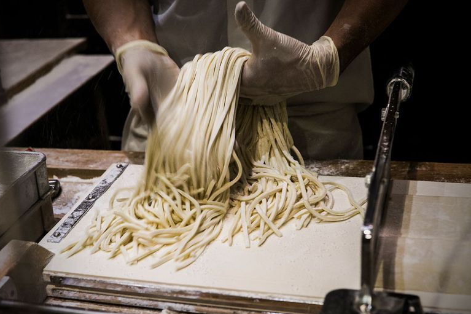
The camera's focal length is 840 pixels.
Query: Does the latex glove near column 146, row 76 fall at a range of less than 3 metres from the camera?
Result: Yep
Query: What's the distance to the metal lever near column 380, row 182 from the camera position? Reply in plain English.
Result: The distance from the camera to the metal lever near column 380, row 182 is 1.19 metres.
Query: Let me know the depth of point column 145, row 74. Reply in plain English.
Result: The range from the camera to point column 145, row 74 is 1.29 metres.
